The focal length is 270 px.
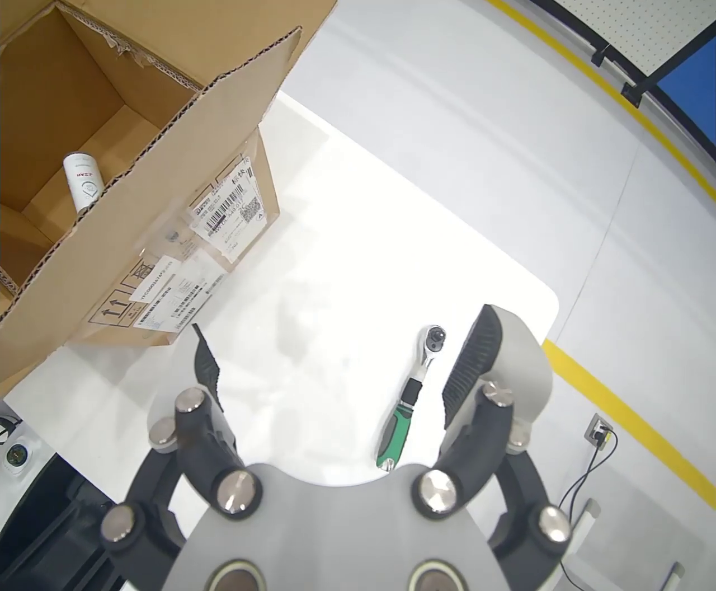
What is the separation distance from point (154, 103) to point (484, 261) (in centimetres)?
48.0

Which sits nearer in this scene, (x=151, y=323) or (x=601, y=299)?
(x=151, y=323)

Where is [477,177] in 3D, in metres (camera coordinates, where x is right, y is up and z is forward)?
(0.566, 0.531, 1.149)

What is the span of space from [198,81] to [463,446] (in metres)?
0.31

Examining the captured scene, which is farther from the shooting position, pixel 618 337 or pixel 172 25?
pixel 618 337

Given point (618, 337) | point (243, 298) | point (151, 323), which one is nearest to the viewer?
point (151, 323)

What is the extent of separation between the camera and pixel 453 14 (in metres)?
1.30

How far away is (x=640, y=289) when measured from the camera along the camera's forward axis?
46.32 inches

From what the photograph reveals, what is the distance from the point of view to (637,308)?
45.60 inches

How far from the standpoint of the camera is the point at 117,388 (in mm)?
330

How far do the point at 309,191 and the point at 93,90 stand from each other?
318 millimetres

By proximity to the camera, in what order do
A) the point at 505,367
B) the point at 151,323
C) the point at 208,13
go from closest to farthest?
the point at 505,367 < the point at 208,13 < the point at 151,323

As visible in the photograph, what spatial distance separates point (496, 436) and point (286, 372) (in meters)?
0.32

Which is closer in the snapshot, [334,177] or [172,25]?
[172,25]

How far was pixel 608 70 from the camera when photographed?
53.47 inches

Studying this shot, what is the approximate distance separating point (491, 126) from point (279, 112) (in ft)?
4.06

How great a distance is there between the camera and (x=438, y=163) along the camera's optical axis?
3.725ft

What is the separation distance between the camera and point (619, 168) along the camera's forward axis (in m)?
1.27

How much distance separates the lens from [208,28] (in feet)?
0.68

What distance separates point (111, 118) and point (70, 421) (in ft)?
1.38

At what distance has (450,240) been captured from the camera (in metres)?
0.40

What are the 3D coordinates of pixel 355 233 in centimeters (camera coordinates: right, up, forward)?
(0.8, 9.1, 38.6)

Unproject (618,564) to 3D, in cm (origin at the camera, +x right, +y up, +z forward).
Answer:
(115.0, -112.0, 97.8)
